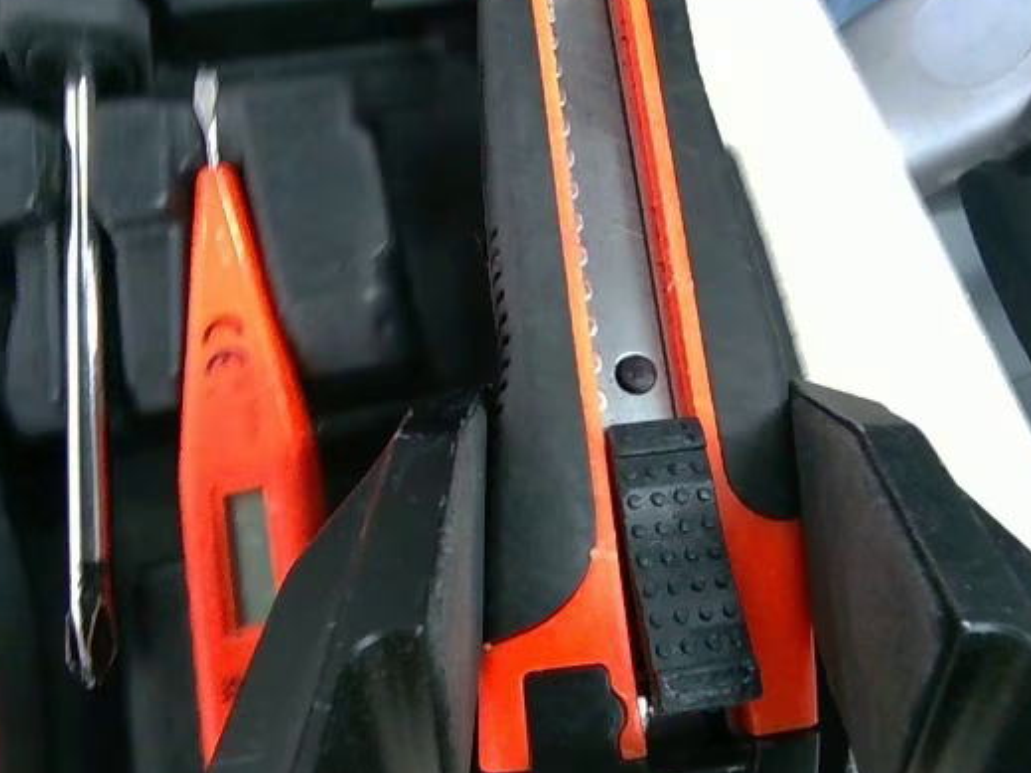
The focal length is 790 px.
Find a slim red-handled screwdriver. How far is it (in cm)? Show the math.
Pixel: (235, 485)
Endpoints: (181, 417), (306, 410)
Apparent size = sqrt((306 - 181)**2 + (417 - 410)**2) = 125 px
Real size ~ 1.7 cm
Depth = focal length * real size / apparent size = 790 * 1.7 / 125 = 10.7 cm
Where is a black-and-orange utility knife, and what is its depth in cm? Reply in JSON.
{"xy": [612, 287], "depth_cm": 11.1}
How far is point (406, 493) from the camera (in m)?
0.076
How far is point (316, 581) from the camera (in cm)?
6.7
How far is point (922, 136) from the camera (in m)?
0.329
